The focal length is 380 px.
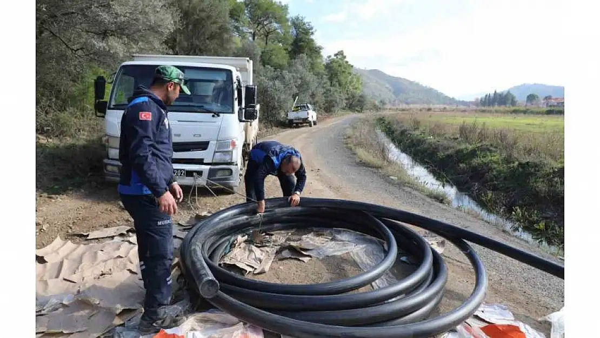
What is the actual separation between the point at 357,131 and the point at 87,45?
15163 millimetres

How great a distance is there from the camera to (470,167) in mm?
12250

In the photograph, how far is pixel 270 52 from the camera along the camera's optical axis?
43.5 m

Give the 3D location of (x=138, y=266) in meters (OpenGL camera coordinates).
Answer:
(-1.60, -0.96, -3.72)

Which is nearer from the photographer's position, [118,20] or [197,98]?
[197,98]

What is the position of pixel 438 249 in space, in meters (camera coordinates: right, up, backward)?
(1.70, -0.98, -4.63)

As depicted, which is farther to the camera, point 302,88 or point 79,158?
point 302,88

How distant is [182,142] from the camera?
5586 mm

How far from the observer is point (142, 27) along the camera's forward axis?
35.1 feet

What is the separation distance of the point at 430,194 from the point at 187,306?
6151mm

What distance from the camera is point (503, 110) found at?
48188mm

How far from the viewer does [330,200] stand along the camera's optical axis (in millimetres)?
4758

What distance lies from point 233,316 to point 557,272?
2.91m

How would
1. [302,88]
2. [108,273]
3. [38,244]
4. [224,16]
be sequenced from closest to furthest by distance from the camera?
[108,273], [38,244], [224,16], [302,88]

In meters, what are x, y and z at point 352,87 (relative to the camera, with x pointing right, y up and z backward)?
(10.36, 16.21, -75.06)

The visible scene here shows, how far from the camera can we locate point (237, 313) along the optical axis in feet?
8.86

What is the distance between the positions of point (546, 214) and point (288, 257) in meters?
6.65

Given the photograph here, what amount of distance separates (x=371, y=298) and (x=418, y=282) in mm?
568

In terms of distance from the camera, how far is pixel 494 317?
3232 millimetres

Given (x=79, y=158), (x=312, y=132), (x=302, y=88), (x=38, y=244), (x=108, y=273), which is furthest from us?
(x=302, y=88)

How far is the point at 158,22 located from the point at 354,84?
71541 mm

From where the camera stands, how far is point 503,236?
5.87 m

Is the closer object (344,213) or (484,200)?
(344,213)
